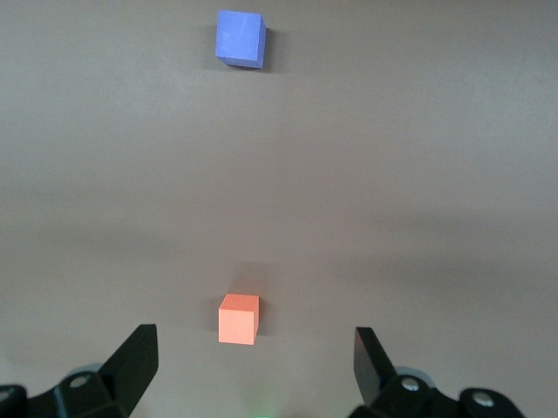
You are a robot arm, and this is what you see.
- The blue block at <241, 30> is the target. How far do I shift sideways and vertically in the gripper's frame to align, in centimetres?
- Aligning the claw with the blue block at <241, 30> in the gripper frame takes 4 cm left and 27 cm up.
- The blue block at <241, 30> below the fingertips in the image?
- Nope.
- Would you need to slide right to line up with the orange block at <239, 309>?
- Nope
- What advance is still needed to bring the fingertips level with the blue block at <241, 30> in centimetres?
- The gripper's remaining advance to be level with the blue block at <241, 30> is 34 cm.
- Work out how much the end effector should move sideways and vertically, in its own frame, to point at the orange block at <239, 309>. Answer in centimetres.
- The alignment correction needed for the orange block at <239, 309> in the gripper's frame is 6 cm left and 16 cm down.
